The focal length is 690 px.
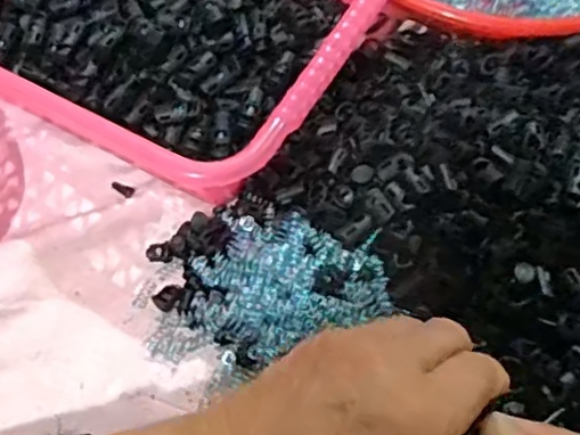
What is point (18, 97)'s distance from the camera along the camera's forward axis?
416mm

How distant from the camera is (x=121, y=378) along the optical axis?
348 millimetres

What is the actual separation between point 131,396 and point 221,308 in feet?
0.212

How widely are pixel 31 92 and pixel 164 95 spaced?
3.52 inches

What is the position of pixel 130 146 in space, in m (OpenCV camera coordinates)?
(-0.092, -0.040, 0.390)

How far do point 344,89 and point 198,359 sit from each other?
0.589 feet

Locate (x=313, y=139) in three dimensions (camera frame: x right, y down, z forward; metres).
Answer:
(0.012, -0.043, 0.392)

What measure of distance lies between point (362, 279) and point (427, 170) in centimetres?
6.8

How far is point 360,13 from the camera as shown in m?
0.379

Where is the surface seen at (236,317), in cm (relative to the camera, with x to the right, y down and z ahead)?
(-2.9, 5.2, 35.2)

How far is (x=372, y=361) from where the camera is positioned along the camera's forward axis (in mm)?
244

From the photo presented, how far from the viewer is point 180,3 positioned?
0.418 metres

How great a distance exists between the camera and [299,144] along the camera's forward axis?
0.391 m

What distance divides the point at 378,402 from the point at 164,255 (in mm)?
180

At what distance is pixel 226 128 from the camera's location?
15.44 inches

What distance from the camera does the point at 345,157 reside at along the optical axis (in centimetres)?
38.5

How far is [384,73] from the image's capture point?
42.8cm

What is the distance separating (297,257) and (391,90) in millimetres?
128
